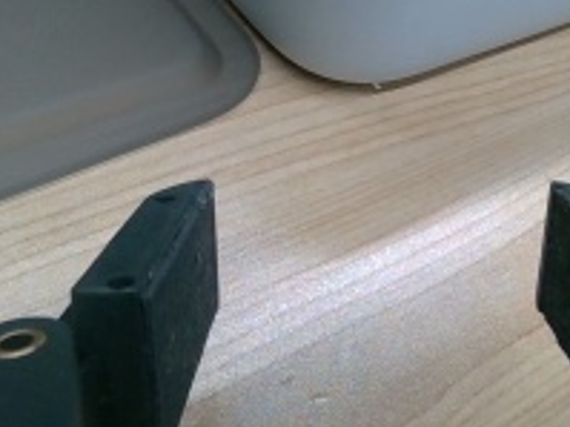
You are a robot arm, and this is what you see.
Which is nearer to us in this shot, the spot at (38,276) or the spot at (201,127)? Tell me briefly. Looks like the spot at (38,276).
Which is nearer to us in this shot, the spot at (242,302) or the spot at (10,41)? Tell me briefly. Looks like the spot at (242,302).
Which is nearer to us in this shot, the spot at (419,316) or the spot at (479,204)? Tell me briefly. Looks like the spot at (419,316).
